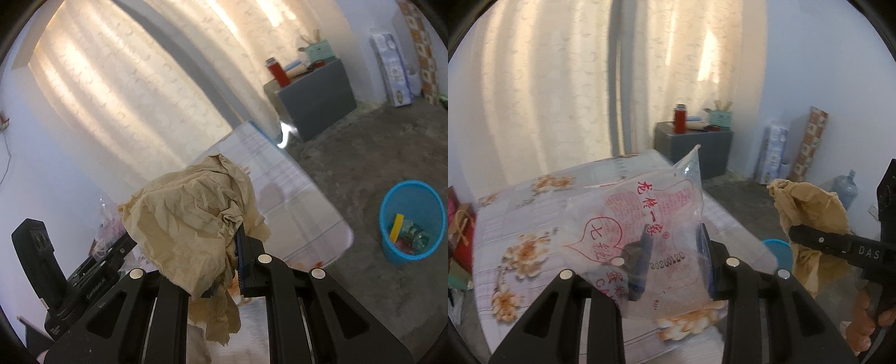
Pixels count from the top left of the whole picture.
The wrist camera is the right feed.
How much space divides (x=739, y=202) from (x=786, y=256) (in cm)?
56.3

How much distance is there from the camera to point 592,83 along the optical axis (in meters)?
0.779

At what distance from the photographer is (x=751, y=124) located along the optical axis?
3.666ft

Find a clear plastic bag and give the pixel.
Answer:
[644, 224]

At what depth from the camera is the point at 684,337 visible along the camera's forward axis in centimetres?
16.3

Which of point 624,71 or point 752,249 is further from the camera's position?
point 624,71

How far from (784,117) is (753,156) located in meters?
0.458

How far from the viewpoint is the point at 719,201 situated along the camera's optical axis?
1.079m

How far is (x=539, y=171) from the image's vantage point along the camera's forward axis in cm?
85.9

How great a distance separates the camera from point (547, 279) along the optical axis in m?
0.204

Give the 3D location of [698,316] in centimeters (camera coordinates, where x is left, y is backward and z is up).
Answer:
(-3.7, -18.8, -17.6)

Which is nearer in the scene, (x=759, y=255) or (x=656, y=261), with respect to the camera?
(x=656, y=261)

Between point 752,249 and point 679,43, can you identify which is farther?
point 679,43

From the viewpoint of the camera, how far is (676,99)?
3.701 ft

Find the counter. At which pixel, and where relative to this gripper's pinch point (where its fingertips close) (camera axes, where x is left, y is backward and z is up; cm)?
[532,219], offset (33.3, -17.6, -3.6)

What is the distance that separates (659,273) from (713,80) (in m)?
1.431

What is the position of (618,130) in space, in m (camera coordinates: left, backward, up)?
(0.336, -0.993, 0.362)

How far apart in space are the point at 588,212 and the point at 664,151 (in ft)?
3.384

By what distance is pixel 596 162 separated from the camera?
51.8 cm
